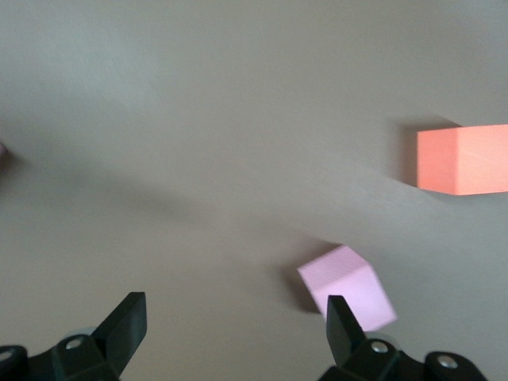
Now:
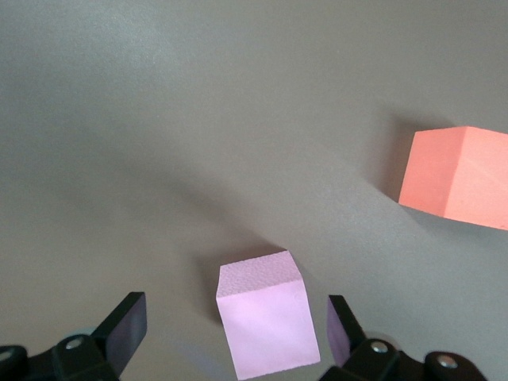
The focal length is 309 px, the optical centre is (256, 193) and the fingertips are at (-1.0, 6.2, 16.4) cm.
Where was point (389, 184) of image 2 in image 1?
[407, 175]
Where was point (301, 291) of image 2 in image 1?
[370, 273]
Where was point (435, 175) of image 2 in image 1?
[442, 165]
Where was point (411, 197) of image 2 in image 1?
[427, 182]
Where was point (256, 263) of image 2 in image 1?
[326, 260]
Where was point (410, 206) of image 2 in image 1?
[428, 189]
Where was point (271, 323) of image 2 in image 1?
[358, 301]
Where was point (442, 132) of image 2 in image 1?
[439, 132]
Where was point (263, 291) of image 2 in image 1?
[342, 279]
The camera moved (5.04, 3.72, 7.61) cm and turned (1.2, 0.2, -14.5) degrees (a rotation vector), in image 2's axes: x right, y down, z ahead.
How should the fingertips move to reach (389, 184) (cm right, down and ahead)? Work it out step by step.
In image 1: (407, 175)
Lens distortion: small
With the camera's turn undone = (407, 175) rotated by (-1.2, -0.2, 14.5) degrees = (405, 220)
Shift in y = 220 − 184 = 36 px
Pixels from centre = 220 − 193 = 27 px
Depth = (focal length × move down − pixels from centre × move ahead) / shift = (309 × 3.72 − 27 × 7.61) / 36 = (1149.48 − 205.47) / 36 = 944.01 / 36 = 26.2 cm
Right of the camera = (x − centre x) × depth / focal length = (389 − 256) × 26.2 / 309 = 11.3 cm
Down from the camera = (y − centre y) × depth / focal length = (184 − 193) × 26.2 / 309 = -0.8 cm
Offset = (right, down, depth) − fingertips = (11.3, -0.8, 26.2) − (-1.0, 6.2, 16.4) = (12.3, -7.0, 9.8) cm
Between the fingers? no
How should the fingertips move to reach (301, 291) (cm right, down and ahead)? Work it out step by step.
In image 1: (370, 273)
Lens distortion: small
With the camera's turn undone = (370, 273) rotated by (-1.2, -0.2, 14.5) degrees = (345, 306)
Shift in x = 345 − 301 = 44 px
Pixels from centre = 345 − 256 = 89 px
Depth = (focal length × move right − pixels from centre × move ahead) / shift = (309 × 5.04 − 89 × 7.61) / 44 = (1557.36 − 677.29) / 44 = 880.07 / 44 = 20.0 cm
Right of the camera = (x − centre x) × depth / focal length = (301 − 256) × 20.0 / 309 = 2.9 cm
Down from the camera = (y − centre y) × depth / focal length = (291 − 193) × 20.0 / 309 = 6.3 cm
Offset = (right, down, depth) − fingertips = (2.9, 6.3, 20.0) − (-1.0, 6.2, 16.4) = (3.9, 0.1, 3.6) cm
Between the fingers? no
